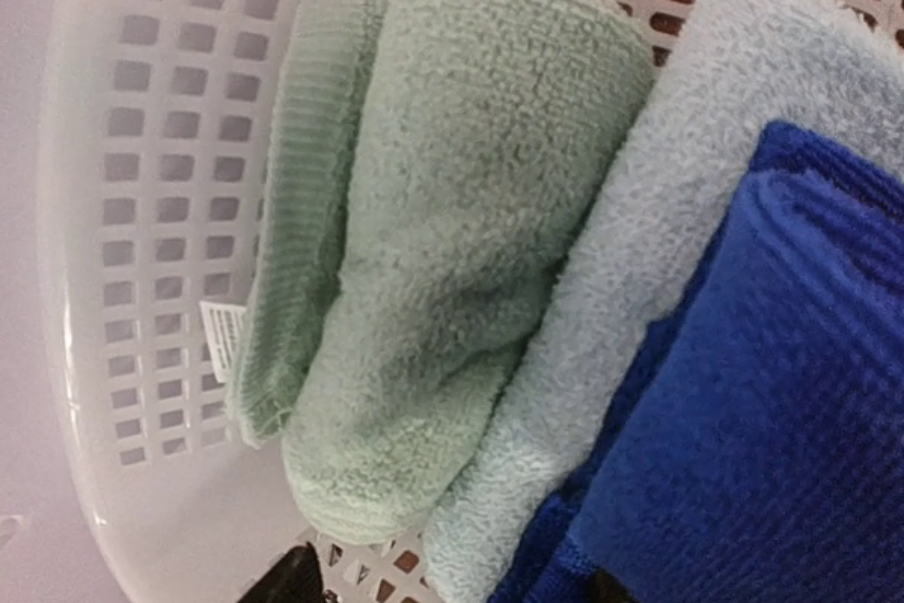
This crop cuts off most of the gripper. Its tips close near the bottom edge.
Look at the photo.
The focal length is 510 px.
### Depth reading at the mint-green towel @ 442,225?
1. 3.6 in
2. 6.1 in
1

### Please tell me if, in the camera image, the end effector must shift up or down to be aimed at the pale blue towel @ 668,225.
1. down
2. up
2

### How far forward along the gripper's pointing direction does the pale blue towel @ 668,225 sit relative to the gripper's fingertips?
0.4 in.

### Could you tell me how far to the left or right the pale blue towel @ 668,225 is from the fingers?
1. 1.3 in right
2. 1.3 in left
1

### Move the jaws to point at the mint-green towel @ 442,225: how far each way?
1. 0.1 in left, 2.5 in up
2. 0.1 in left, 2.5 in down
1

